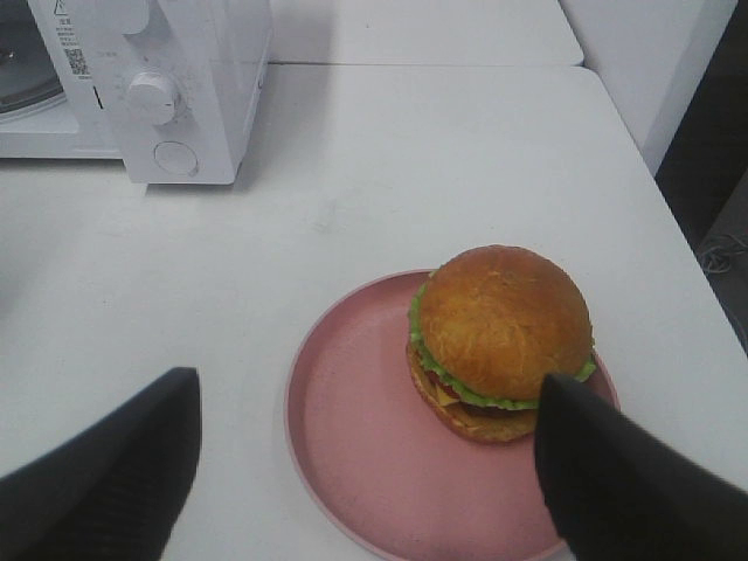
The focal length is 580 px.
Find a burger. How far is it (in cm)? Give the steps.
Position in the image: (499, 318)
Edges: (428, 404), (564, 272)
Span in the image = √((564 - 428)² + (404 - 272)²) = 190 px
True span ≈ 11.5 cm
Distance from the camera = focal length · true span / span in the image = 580 · 11.5 / 190 = 35.1 cm
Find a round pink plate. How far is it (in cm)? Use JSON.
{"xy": [416, 491], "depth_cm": 34.5}
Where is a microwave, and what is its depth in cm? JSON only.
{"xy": [149, 84], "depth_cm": 43.5}
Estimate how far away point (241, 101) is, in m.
0.538
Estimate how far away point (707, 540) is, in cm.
6.9
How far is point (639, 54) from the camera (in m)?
0.580
